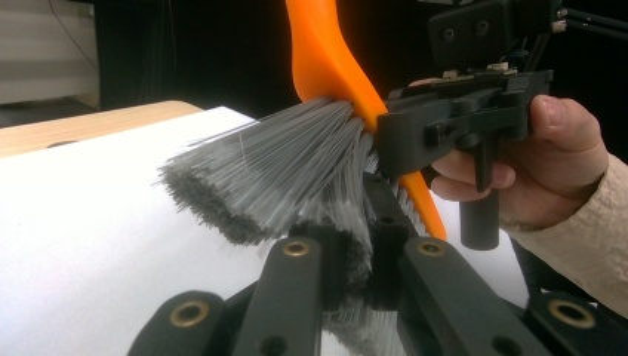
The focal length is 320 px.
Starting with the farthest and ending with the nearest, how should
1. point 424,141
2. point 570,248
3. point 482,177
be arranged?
point 570,248
point 482,177
point 424,141

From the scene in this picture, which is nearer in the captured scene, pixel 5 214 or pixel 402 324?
pixel 402 324

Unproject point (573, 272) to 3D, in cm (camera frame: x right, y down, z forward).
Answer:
(18.5, 6.7, 22.8)

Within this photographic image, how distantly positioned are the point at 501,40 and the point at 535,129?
0.050m

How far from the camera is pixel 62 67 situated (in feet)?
4.031

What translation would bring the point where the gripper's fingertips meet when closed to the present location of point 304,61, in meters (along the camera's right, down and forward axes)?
(-0.013, -0.049, 0.002)

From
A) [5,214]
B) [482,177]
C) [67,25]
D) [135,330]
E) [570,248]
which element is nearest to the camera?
[482,177]

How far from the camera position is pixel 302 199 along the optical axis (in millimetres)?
84

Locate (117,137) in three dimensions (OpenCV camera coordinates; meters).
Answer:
(-0.237, -0.049, 0.385)

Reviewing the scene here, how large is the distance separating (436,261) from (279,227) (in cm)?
3.7

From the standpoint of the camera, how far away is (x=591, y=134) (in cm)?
16.2

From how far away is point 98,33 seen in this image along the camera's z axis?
4.015 feet

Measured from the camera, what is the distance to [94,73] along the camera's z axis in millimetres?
1326

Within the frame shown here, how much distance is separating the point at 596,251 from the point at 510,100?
0.149 m

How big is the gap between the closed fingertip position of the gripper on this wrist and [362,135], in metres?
0.025

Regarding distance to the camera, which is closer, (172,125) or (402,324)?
(402,324)

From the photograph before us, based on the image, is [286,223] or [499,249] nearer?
[286,223]

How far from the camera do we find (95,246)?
9.38 inches

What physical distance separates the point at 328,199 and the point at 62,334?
19.2 centimetres

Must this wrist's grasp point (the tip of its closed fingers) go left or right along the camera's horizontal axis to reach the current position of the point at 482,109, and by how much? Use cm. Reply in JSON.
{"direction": "right", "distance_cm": 6.1}

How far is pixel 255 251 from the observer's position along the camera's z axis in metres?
0.277

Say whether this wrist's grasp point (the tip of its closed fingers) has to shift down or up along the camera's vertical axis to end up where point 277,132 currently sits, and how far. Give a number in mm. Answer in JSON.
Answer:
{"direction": "up", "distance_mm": 20}

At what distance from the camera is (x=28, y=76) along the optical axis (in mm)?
1157

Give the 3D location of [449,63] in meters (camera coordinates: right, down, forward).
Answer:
(0.078, -0.066, 0.184)

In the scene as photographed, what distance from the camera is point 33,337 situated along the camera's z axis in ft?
0.576

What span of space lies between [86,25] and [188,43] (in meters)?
0.421
